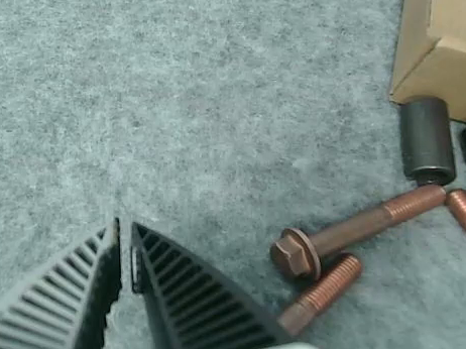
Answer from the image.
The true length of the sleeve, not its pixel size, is 34 mm.
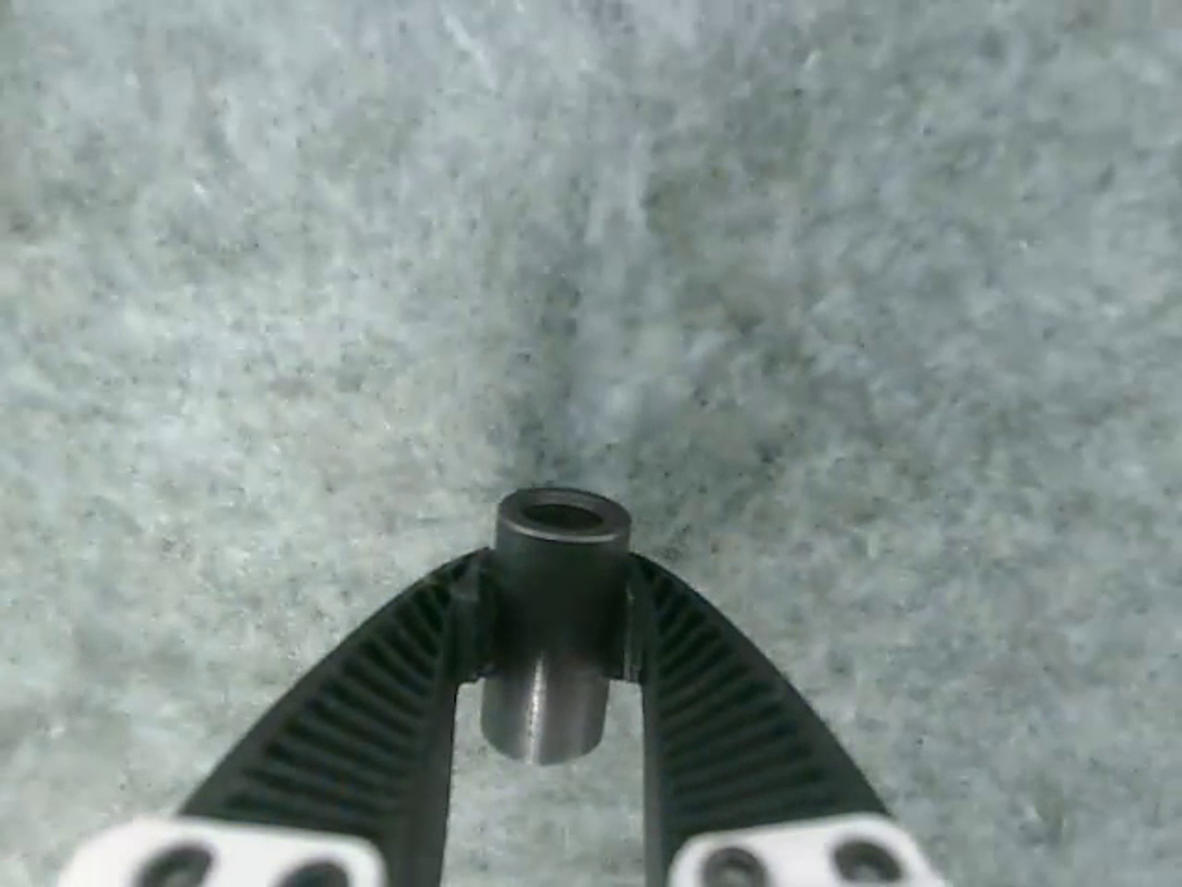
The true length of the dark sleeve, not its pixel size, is 38 mm.
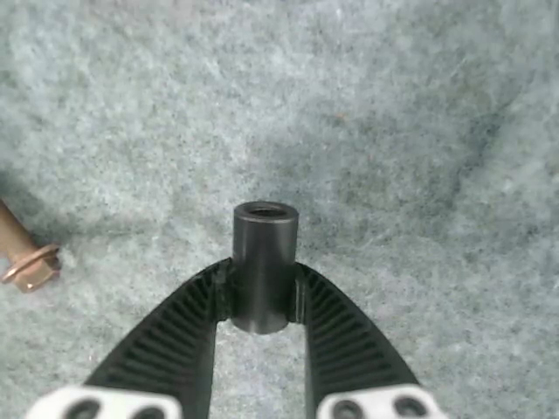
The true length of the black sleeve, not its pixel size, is 39 mm.
